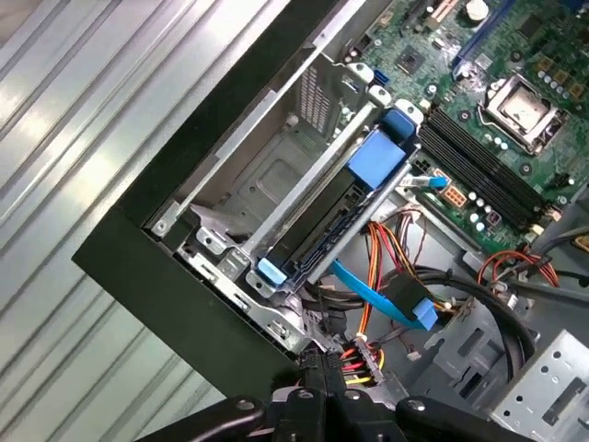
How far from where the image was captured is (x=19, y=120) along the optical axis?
1.186 feet

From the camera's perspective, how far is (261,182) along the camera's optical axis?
1.171 ft

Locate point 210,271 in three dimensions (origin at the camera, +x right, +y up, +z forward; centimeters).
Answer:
(-4.3, -2.4, 18.8)

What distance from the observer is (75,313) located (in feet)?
1.183

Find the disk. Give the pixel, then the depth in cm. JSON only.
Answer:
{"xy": [317, 226], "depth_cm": 20.2}

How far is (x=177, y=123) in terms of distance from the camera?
0.361 m

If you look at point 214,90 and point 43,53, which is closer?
point 214,90

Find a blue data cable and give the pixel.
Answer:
(377, 295)

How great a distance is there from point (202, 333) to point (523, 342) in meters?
0.206

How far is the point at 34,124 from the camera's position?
36.1 centimetres

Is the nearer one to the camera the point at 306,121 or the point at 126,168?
the point at 306,121

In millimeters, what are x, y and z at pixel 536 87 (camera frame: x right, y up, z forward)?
(226, 129, 337)

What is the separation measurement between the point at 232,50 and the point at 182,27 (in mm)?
56

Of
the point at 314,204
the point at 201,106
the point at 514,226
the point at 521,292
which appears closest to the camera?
the point at 201,106

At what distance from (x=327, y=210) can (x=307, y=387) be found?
4.04 inches

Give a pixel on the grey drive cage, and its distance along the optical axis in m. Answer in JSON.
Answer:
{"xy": [277, 169], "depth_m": 0.358}

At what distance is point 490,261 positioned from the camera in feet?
1.133

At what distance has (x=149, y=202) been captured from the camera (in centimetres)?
18.3

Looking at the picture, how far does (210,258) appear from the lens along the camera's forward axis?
19.5 cm

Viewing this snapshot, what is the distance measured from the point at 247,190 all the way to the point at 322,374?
24.2cm
